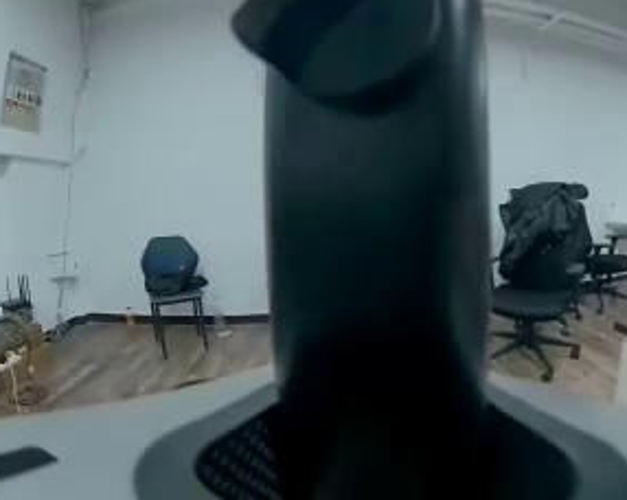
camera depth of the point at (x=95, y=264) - 9.8 feet
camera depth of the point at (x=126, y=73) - 9.0 feet
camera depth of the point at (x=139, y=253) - 9.8 feet
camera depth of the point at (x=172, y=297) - 8.2 feet
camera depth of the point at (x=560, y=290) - 5.9 feet
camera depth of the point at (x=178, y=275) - 8.5 feet
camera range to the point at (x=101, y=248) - 9.8 feet
